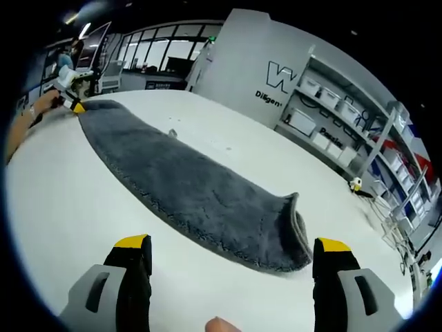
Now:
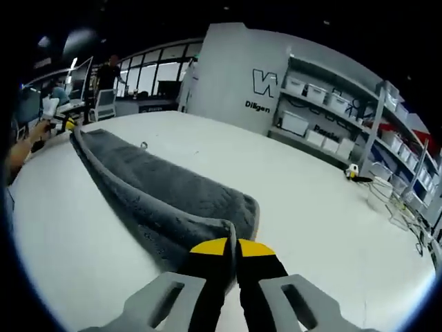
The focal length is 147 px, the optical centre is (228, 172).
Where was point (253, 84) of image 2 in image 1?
[266, 75]
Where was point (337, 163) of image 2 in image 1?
[336, 168]
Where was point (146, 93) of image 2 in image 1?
[154, 67]
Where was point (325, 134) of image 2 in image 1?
[330, 138]
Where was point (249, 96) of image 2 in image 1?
[261, 86]
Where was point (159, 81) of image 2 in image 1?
[169, 58]
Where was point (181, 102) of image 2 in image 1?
[191, 81]
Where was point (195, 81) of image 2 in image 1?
[208, 62]
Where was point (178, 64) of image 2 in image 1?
[191, 43]
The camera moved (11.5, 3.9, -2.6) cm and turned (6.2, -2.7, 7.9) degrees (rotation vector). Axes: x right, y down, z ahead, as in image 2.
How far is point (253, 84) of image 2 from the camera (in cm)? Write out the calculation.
Same point in image 1: (266, 75)
Lens distortion: too large to triangulate
Estimated depth ~ 225.7 cm
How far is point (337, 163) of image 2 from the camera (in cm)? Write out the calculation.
Same point in image 1: (336, 168)
Lens distortion: too large to triangulate
Estimated depth ~ 206.5 cm
